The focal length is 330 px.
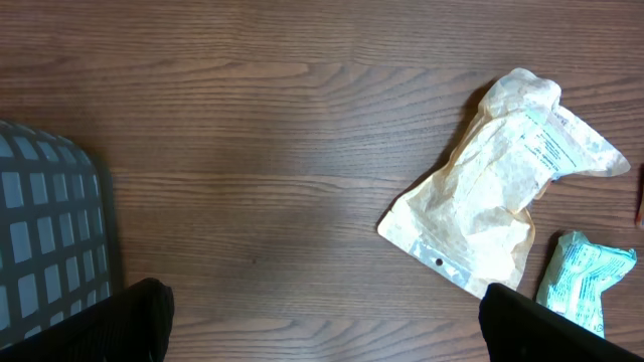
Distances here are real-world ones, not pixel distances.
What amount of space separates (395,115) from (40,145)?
0.32 metres

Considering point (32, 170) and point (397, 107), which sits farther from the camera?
point (397, 107)

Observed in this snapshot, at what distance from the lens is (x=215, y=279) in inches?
14.32

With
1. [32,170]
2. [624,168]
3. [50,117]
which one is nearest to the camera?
[32,170]

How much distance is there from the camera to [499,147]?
1.039ft

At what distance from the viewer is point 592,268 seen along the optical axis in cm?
34.3

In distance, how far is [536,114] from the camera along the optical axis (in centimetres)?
30.7

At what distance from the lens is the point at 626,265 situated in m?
0.33

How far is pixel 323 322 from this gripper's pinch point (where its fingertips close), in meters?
0.30

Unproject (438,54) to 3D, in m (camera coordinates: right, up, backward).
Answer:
(0.128, 0.141, -0.362)

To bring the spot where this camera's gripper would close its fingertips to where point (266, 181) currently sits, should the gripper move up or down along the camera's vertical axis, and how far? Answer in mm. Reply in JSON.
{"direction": "up", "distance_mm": 34}

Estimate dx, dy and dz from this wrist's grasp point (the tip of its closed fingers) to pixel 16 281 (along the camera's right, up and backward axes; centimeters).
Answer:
(-19.4, -2.9, -11.1)

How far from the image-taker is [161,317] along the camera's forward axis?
9.5 cm

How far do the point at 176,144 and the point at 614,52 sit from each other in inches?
19.73

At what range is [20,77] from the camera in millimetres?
355

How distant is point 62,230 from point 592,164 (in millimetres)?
474

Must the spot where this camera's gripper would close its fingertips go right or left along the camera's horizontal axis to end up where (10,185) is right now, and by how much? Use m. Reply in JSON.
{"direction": "left", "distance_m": 0.202}

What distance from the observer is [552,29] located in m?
0.36

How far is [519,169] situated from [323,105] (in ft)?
0.69

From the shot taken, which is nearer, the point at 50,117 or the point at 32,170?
the point at 32,170

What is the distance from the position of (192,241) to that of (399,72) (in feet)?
0.97

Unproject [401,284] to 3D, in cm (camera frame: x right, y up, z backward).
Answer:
(8.8, -11.5, -36.8)

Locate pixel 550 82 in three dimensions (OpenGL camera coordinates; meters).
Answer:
(0.220, 0.096, -0.314)

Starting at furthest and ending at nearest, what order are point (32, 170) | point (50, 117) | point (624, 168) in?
point (50, 117)
point (624, 168)
point (32, 170)

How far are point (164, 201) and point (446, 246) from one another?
0.31 metres

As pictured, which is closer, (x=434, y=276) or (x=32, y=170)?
(x=32, y=170)

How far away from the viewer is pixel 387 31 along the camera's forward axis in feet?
1.18
